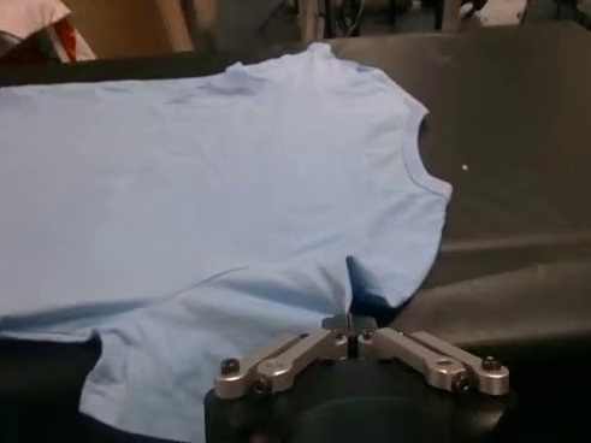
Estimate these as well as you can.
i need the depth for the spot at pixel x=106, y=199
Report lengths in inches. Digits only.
16.9
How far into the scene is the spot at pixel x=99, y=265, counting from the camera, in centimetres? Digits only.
35.8
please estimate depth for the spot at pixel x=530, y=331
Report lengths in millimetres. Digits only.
266
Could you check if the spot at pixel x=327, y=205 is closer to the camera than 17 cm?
No.
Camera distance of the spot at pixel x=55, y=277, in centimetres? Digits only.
35.1
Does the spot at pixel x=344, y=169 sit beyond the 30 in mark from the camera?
No.
